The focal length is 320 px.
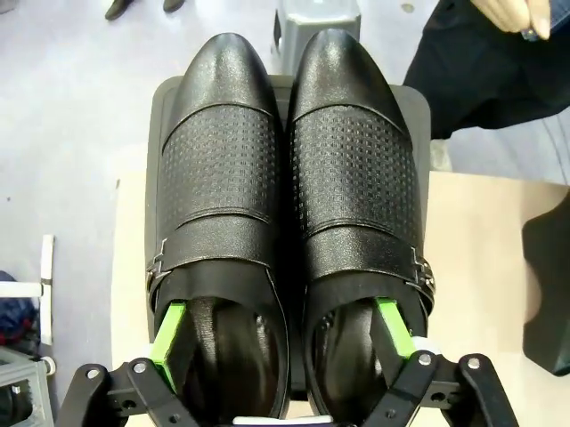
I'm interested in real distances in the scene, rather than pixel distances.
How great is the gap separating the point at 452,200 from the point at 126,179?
36.8cm

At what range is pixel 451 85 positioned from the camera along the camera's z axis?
560mm

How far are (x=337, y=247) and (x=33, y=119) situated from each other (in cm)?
190.5

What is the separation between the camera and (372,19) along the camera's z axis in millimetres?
1359

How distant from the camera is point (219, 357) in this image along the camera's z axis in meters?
0.147

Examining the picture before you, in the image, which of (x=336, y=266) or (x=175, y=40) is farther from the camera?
(x=175, y=40)

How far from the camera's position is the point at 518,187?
33.3cm

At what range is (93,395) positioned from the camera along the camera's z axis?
0.076 metres

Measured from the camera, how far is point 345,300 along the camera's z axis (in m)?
0.124

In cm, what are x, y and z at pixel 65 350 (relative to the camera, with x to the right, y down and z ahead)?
(-95.7, 57.9, 109.8)

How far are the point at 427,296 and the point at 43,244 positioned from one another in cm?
153.7

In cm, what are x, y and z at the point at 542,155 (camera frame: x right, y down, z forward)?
(130.6, -32.1, 123.9)

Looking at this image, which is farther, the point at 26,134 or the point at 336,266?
the point at 26,134

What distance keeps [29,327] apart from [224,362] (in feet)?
5.025

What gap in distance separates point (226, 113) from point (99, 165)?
4.448 ft

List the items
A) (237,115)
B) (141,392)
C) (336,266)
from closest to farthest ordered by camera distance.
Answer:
(141,392) → (336,266) → (237,115)

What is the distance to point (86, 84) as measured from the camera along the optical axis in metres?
1.347

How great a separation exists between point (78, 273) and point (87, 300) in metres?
0.121

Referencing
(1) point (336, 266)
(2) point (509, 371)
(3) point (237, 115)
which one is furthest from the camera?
(2) point (509, 371)

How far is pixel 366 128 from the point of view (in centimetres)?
16.1

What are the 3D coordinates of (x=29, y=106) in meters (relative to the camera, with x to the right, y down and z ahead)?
(-1.444, -0.637, 1.342)

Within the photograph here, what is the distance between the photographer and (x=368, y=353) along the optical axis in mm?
134

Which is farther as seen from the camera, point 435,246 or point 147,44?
point 147,44
